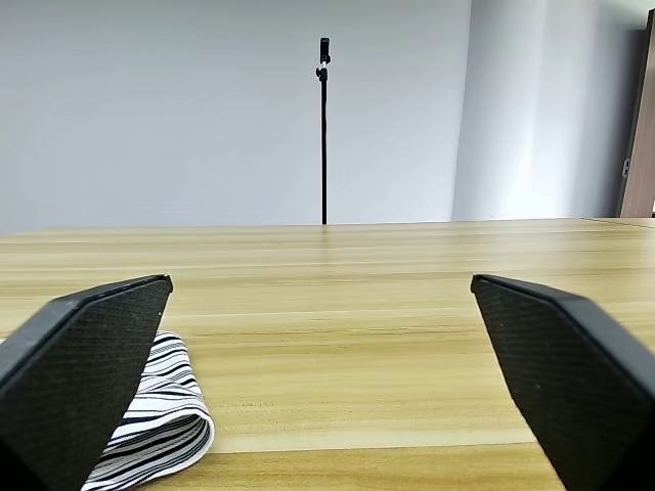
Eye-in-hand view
**What's the z-distance of the spot at (x=221, y=96) from the camera? Round it.**
About 1.5 metres

**Tell me the distance from the viewpoint to the spot at (x=592, y=279). Round it.**
About 0.4 metres

**The spot at (x=432, y=455) or the spot at (x=503, y=309), farther from camera?**
The spot at (x=432, y=455)

**Report the point-to-point distance between the spot at (x=263, y=120) and the spot at (x=101, y=39). Round it.**
About 0.8 metres

**From this vantage point, how far off is the spot at (x=456, y=50)? Round it.**
About 1.6 metres

**camera to the spot at (x=263, y=120) distance pls
Round it.**
About 1.6 metres

**Say the depth of the spot at (x=101, y=39). Round it.**
About 1.4 metres

**Between the spot at (x=221, y=96) and the spot at (x=456, y=50), how far is it? Round it.**
About 1.2 metres

